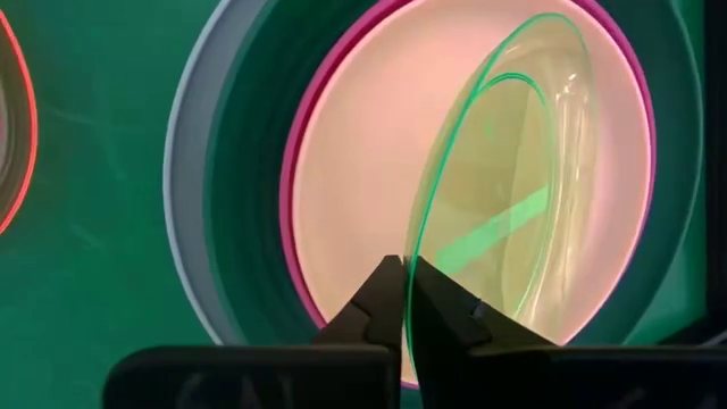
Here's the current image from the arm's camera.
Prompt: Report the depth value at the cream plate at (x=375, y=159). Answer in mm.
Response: 158 millimetres

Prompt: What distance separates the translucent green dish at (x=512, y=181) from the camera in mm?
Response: 169 millimetres

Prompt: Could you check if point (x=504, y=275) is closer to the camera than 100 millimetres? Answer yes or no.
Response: no

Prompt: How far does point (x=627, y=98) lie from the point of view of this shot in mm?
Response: 176 millimetres

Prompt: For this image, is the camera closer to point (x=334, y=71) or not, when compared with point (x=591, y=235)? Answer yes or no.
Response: yes

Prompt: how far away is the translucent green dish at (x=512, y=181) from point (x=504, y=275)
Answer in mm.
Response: 45 millimetres

